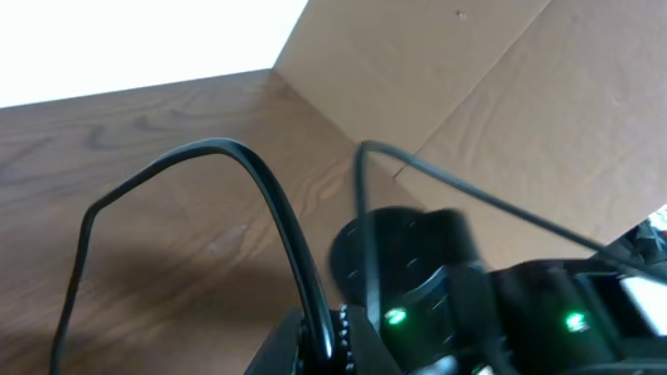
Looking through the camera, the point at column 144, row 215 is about 518 mm away.
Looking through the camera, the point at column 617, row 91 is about 740 mm away.
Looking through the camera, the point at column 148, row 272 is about 467 mm away.
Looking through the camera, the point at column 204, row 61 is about 779 mm away.
